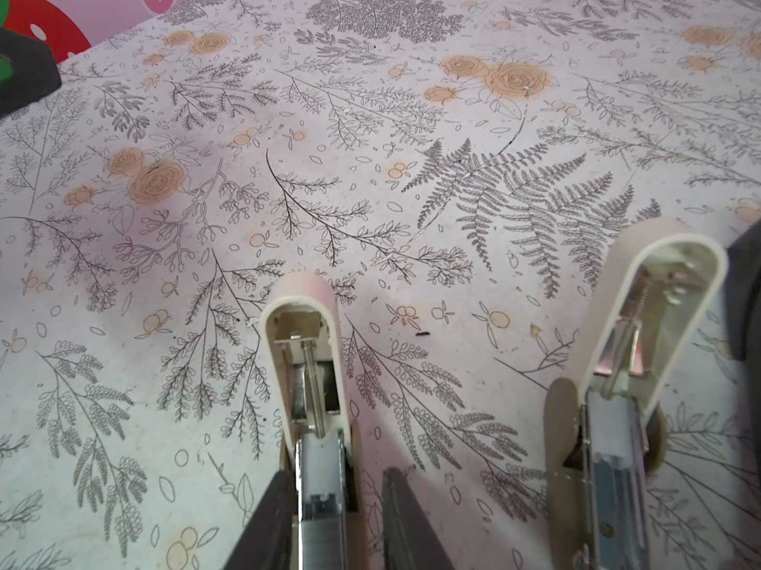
Input: For a straight-on approach to the small stapler at (663, 270), what lateral and vertical repositioning does the gripper need first? A rough figure will do. Don't use digits.
Output: ninety-two millimetres right, forty-eight millimetres up
Input: What is the remaining forward travel for the fingers to reach the small stapler at (663, 270)? A rough figure will do. Don't use digits.
Output: twenty-seven millimetres
